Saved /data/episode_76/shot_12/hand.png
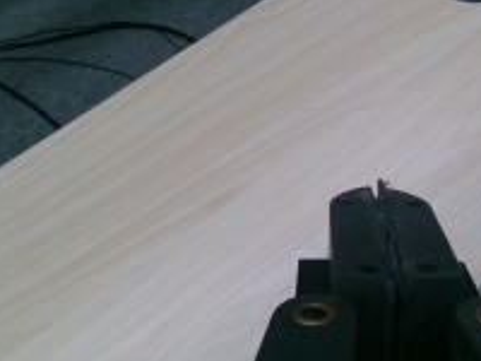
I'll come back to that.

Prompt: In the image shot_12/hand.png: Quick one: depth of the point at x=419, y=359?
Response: 3.0 inches.

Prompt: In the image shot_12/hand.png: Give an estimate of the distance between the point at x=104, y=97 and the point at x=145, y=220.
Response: 42.2 inches.

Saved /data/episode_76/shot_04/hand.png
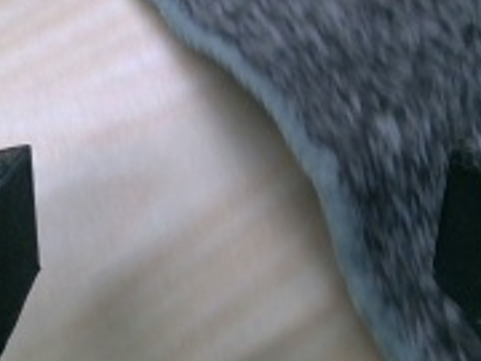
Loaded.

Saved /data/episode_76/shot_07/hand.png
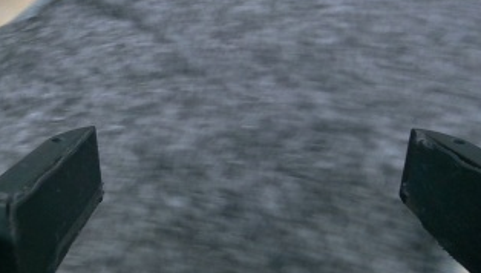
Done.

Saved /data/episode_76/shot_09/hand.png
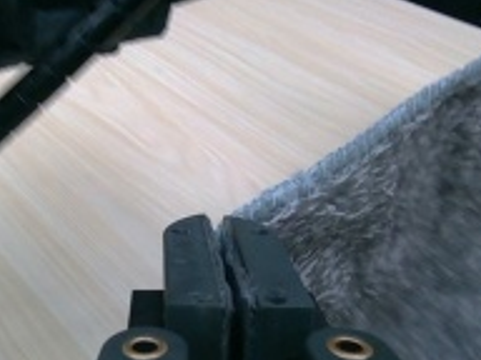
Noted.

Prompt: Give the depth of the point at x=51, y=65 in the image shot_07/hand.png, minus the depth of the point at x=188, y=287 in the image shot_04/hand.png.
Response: 2.5 inches.

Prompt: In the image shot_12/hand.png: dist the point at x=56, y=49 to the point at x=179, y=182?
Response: 50.0 inches.

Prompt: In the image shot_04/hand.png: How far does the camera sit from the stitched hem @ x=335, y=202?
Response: 5.0 inches.

